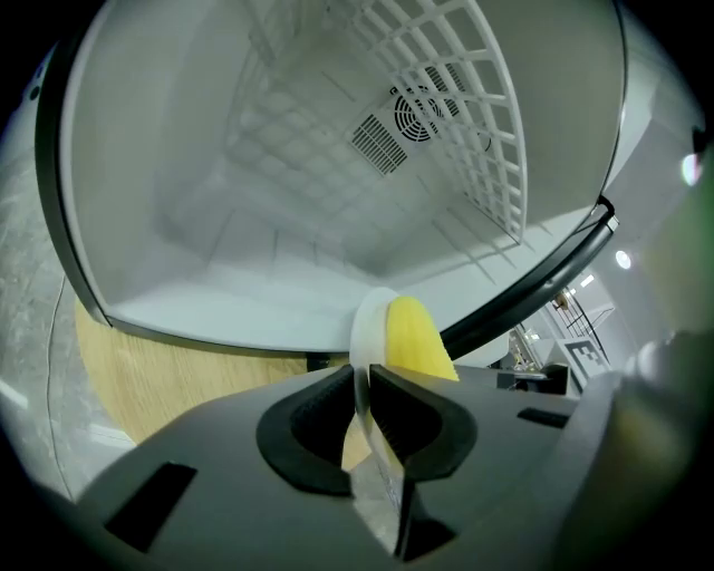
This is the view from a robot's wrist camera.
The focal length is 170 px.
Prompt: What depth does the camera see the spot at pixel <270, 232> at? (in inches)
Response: 7.8in or so.

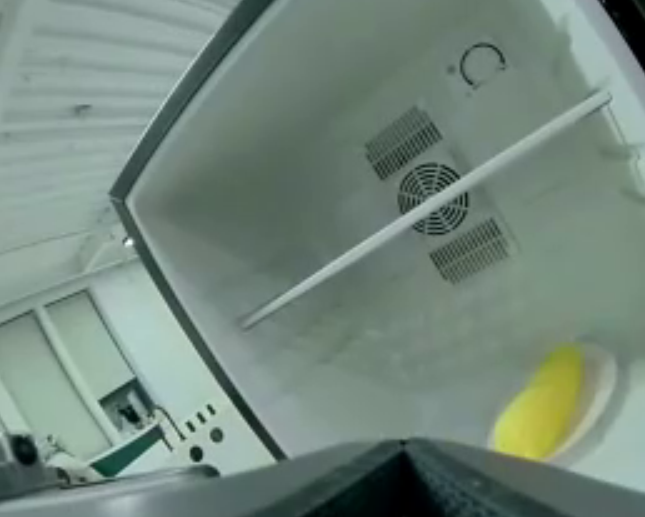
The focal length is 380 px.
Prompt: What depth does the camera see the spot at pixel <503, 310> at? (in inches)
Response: 15.7in or so.

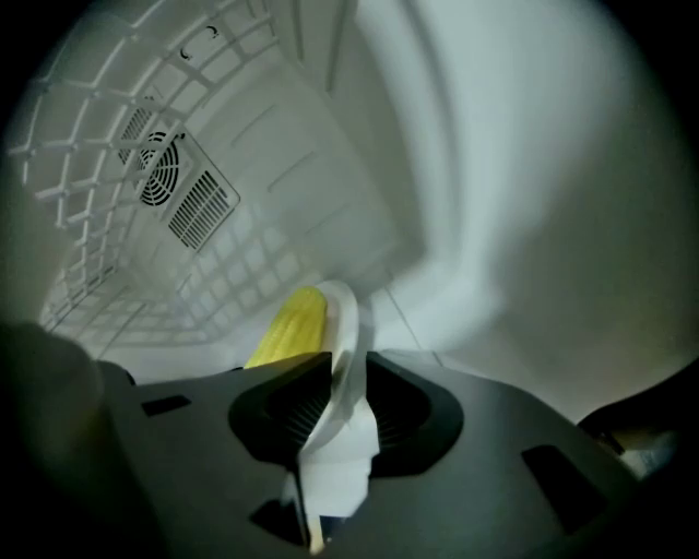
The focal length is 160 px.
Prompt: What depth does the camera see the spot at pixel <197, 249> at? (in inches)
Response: 6.1in or so.

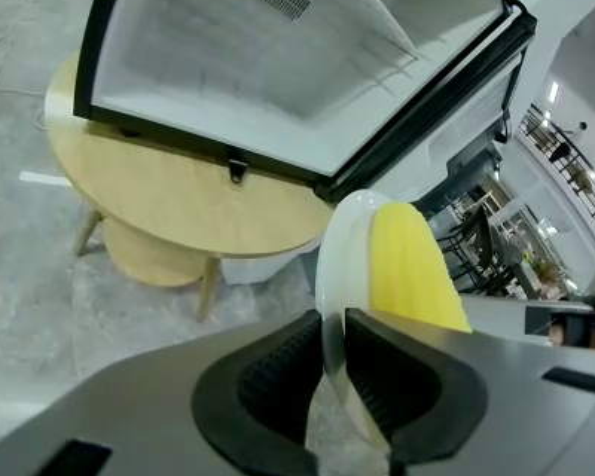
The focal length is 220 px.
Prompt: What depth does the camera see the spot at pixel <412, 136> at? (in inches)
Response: 12.0in or so.

